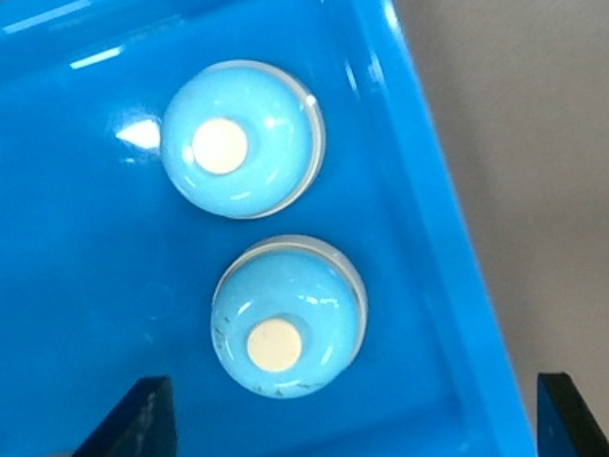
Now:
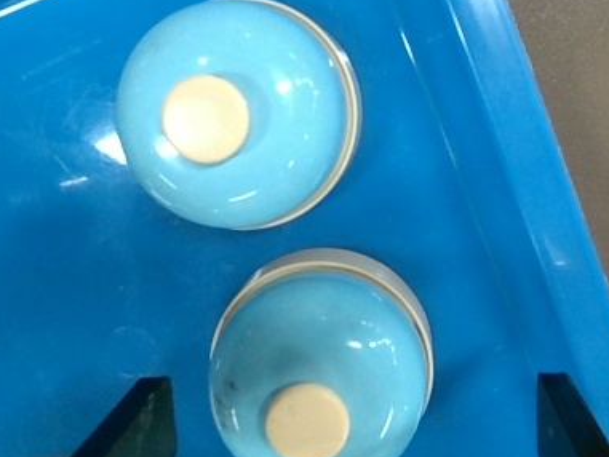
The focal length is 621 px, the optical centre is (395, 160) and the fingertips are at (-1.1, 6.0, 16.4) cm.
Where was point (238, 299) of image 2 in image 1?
[234, 265]
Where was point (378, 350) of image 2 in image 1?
[326, 305]
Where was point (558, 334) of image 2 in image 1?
[447, 304]
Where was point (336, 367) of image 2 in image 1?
[296, 311]
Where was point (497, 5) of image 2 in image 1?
[411, 80]
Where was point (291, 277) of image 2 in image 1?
[270, 252]
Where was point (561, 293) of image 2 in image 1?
[449, 277]
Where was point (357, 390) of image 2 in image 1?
[309, 327]
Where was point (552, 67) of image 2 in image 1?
[458, 117]
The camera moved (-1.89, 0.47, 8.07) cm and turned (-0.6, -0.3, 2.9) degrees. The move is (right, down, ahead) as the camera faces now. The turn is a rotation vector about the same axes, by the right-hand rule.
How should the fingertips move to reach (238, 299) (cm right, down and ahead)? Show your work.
Same point in image 1: (234, 265)
Lens distortion: small
Corrected for the turn = (234, 265) rotated by (0.6, 0.3, -2.9) degrees = (243, 266)
Shift in y = 266 − 299 = -33 px
Pixels from centre = 266 − 160 = 106 px
Depth = (focal length × move down − pixels from centre × move ahead) ÷ shift = (621 × 0.47 − 106 × 8.07) ÷ (-33) = (291.87 − 855.42) ÷ (-33) = -563.55 ÷ (-33) = 17.1 cm
Right of the camera = (x − centre x) × depth ÷ focal length = (238 − 395) × 17.1 ÷ 621 = -4.3 cm
Down from the camera = (y − centre y) × depth ÷ focal length = (299 − 160) × 17.1 ÷ 621 = 3.8 cm
From the fingertips = (right, down, depth) − fingertips = (-4.3, 3.8, 17.1) − (-1.1, 6.0, 16.4) = (-3.2, -2.2, 0.7) cm
Between the fingers? no
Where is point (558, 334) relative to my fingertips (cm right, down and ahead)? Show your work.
Same point in image 1: (447, 304)
Lens distortion: small
Corrected for the turn = (447, 304) rotated by (0.6, 0.3, -2.9) degrees = (457, 294)
Shift in x = 457 − 558 = -101 px
Pixels from centre = 457 − 395 = 62 px
Depth = (focal length × move right − pixels from centre × move ahead) ÷ shift = (621 × (-1.89) − 62 × 8.07) ÷ (-101) = (-1173.69 − 500.34) ÷ (-101) = -1674.03 ÷ (-101) = 16.6 cm
Right of the camera = (x − centre x) × depth ÷ focal length = (558 − 395) × 16.6 ÷ 621 = 4.4 cm
Down from the camera = (y − centre y) × depth ÷ focal length = (334 − 160) × 16.6 ÷ 621 = 4.7 cm
From the fingertips = (right, down, depth) − fingertips = (4.4, 4.7, 16.6) − (-1.1, 6.0, 16.4) = (5.5, -1.3, 0.2) cm
Between the fingers? no
